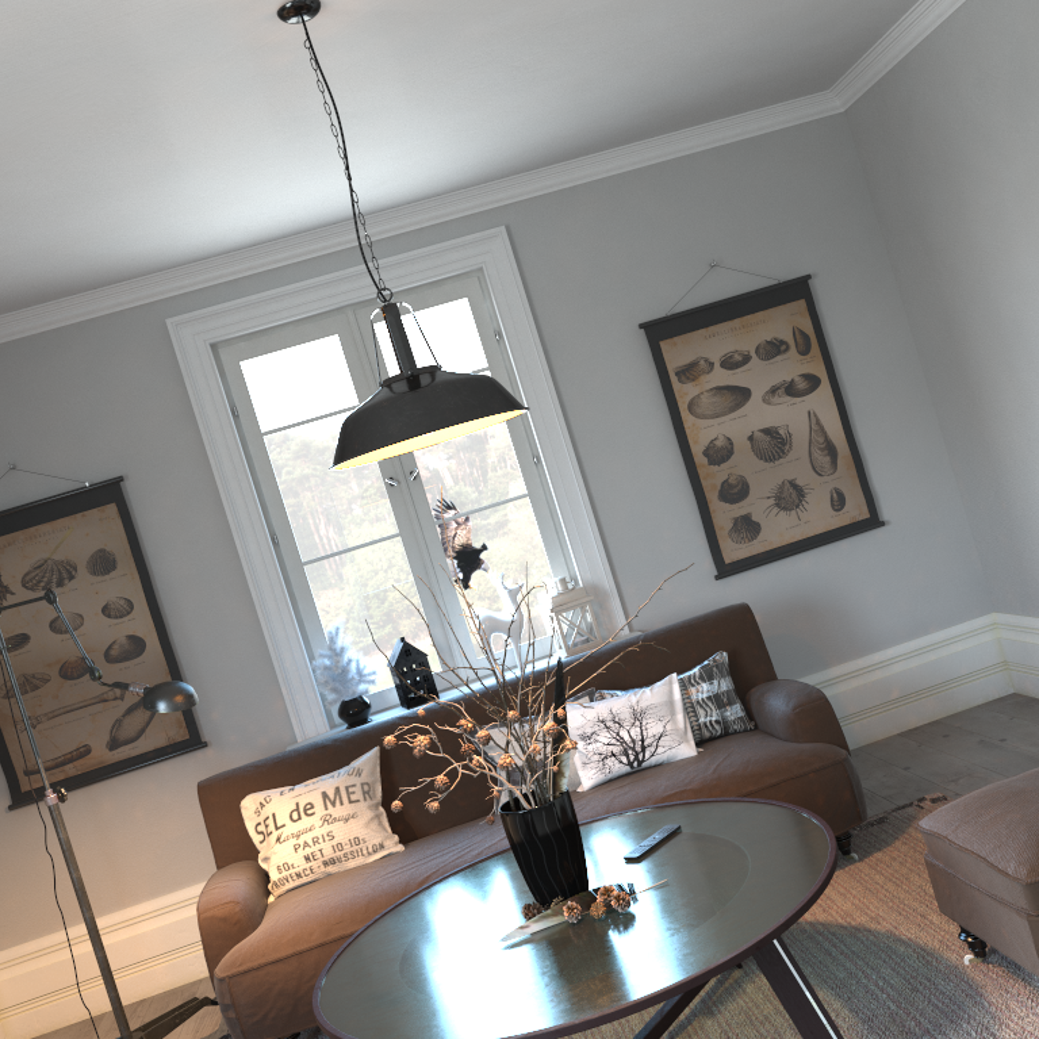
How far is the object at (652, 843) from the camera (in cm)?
317.2
